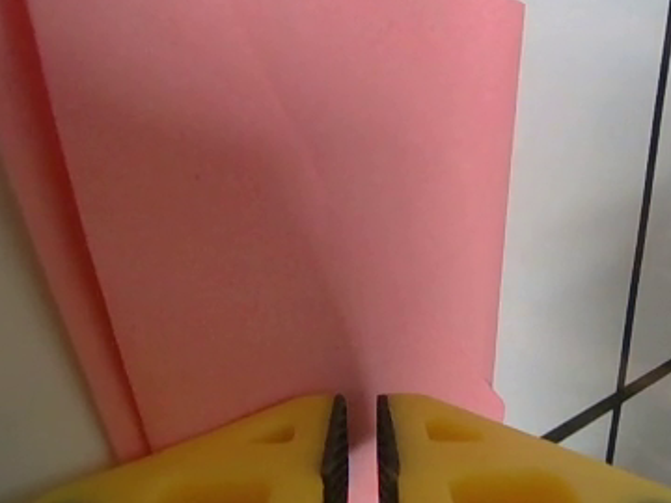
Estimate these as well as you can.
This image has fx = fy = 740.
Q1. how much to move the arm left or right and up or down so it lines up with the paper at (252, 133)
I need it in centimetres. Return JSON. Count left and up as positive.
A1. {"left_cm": 1.2, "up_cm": 4.0}

